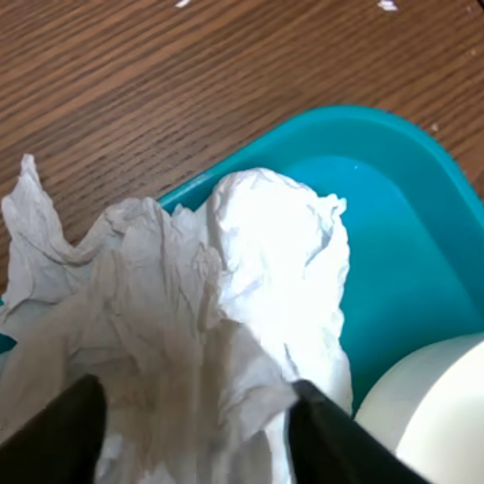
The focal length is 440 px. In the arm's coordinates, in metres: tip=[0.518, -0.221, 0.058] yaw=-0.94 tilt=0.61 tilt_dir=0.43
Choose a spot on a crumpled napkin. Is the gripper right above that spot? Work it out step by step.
Crumpled napkin: at (196, 296)
Spot straight below the gripper: (188, 390)
Error right in the image ≈ 0.002 m
Error up in the image ≈ 0.022 m
Image right, in the arm's axes = (cos(yaw), sin(yaw)) = (cos(-0.94), sin(-0.94)) = (0.590, -0.808)
Image up, in the arm's axes = (-sin(yaw), cos(yaw)) = (0.808, 0.590)
Move = error right * image right + error up * image up = 0.002 * (0.590, -0.808) + 0.022 * (0.808, 0.590) = (0.019, 0.011) m
Goal = tip + move = (0.518, -0.221) + (0.019, 0.011) = (0.537, -0.210) m
Distance to move = sqrt(0.019^2 + 0.011^2) = 0.022 m
Lined up (within 0.02 m)? 0.022 >= 0.02, so no
